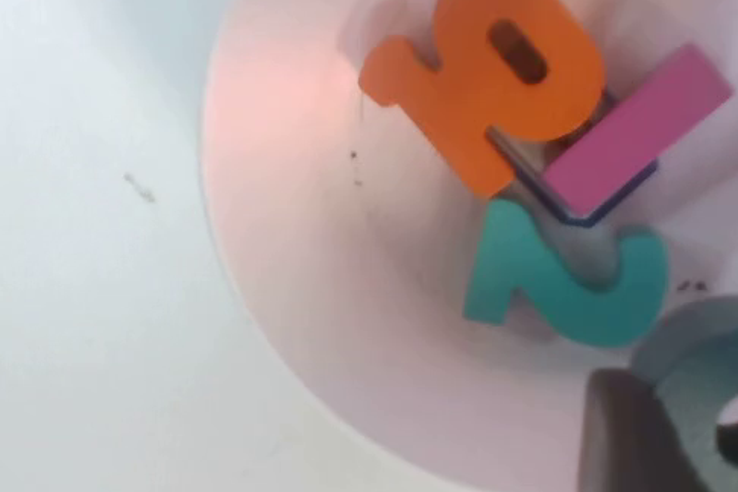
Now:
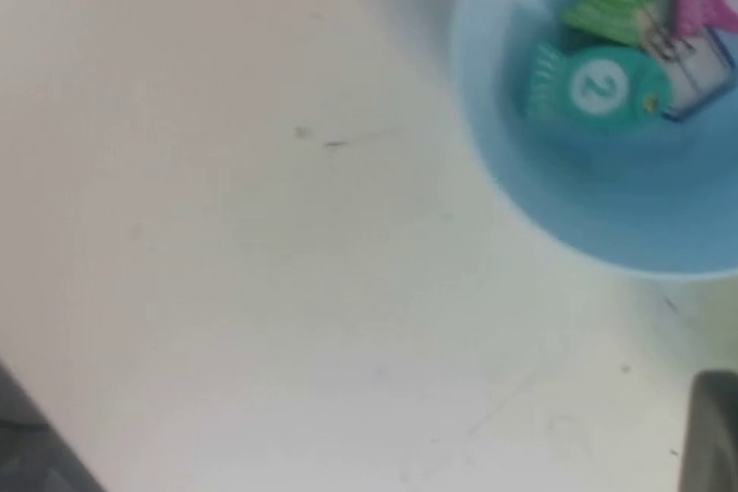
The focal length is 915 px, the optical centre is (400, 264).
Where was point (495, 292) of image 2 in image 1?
out of view
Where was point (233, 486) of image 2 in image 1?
out of view
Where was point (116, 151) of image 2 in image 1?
out of view
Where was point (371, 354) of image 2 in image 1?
out of view
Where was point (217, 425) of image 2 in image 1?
out of view
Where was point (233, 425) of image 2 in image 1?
out of view
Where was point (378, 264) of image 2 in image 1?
out of view
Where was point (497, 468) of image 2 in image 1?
out of view
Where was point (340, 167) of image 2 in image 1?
out of view
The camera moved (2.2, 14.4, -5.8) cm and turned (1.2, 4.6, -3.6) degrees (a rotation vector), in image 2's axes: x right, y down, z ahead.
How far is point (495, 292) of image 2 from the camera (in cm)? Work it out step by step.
Match in image 1: out of view, so can't triangulate
Estimated depth ~ 29.1 cm
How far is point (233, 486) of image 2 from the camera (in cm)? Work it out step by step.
Match in image 1: out of view, so can't triangulate
Estimated depth ~ 31.2 cm
